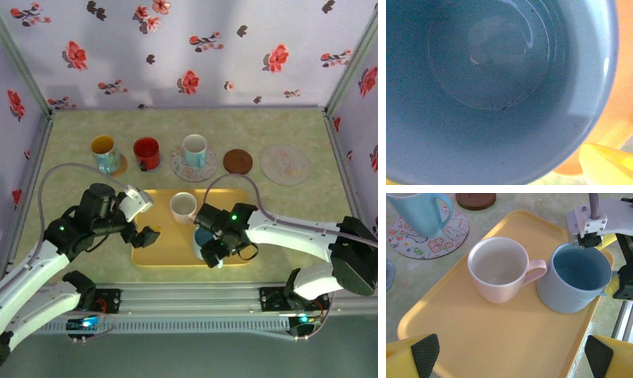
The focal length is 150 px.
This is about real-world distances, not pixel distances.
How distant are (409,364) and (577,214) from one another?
20.4cm

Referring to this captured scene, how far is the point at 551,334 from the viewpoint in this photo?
260 millimetres

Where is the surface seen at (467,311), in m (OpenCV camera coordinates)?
(-0.077, 0.046, 0.272)

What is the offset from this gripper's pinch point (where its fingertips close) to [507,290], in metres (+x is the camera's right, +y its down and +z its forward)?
(-0.004, -0.023, 0.106)

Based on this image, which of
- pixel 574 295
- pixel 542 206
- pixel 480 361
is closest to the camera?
pixel 574 295

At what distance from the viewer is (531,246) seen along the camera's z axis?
34.6 centimetres

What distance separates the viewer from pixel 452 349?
0.796ft

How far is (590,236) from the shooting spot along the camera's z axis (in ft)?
0.561

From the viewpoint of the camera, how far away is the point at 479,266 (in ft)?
0.778

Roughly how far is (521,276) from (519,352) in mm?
130

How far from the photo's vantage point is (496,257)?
249mm

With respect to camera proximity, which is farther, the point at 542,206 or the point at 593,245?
the point at 542,206

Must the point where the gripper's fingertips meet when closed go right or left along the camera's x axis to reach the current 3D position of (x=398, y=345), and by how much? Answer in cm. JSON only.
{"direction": "left", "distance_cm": 5.7}

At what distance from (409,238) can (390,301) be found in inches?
5.95

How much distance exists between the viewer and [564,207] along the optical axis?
42.0 centimetres

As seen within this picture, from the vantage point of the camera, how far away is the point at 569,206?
42.2cm

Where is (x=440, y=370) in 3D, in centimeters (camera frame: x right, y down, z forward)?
(-10.4, 12.8, 22.6)

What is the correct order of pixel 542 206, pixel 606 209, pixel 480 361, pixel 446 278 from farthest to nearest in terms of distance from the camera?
pixel 542 206 → pixel 446 278 → pixel 480 361 → pixel 606 209

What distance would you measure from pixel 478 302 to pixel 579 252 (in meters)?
0.197

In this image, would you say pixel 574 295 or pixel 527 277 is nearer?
pixel 574 295

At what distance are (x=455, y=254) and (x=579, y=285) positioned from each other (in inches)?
10.50

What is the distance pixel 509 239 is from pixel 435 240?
0.212m

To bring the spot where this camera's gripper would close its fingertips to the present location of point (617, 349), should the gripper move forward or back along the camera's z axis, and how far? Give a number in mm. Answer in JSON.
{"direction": "back", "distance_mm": 24}

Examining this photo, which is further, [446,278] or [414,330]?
[446,278]

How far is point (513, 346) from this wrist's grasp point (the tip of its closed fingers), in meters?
0.169

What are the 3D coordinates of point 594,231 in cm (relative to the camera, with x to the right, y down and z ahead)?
(9.4, -5.9, 16.6)

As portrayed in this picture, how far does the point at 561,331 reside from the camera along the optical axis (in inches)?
10.35
